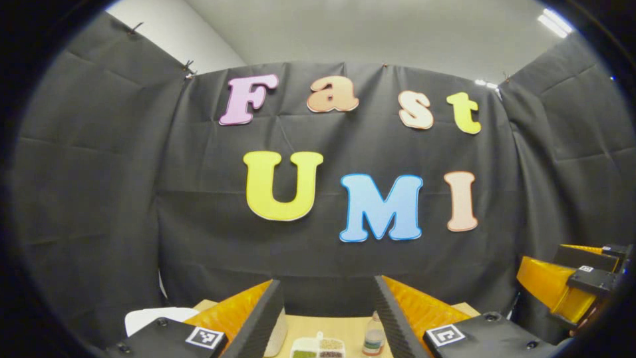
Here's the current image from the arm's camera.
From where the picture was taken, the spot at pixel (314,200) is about 93.6 cm away.
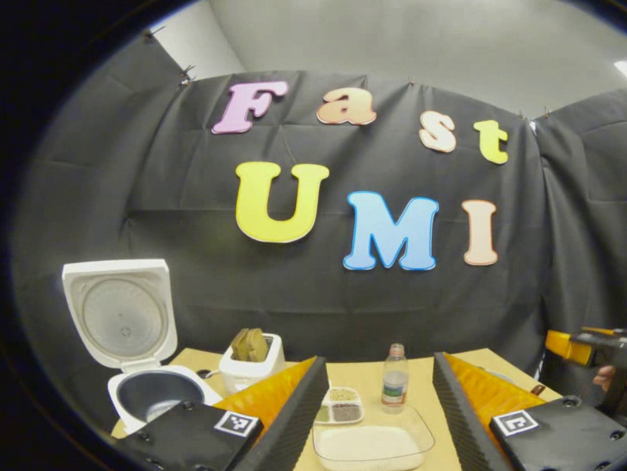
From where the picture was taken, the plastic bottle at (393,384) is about 45.9 cm away.
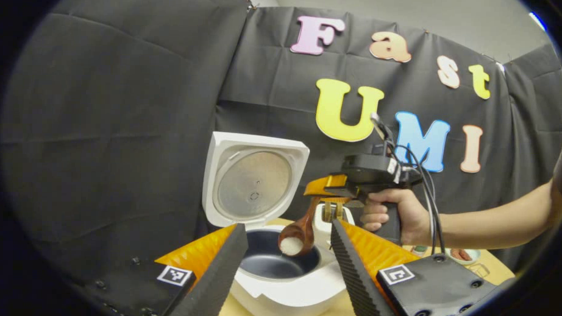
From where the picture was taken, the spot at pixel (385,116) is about 88.2 cm away.
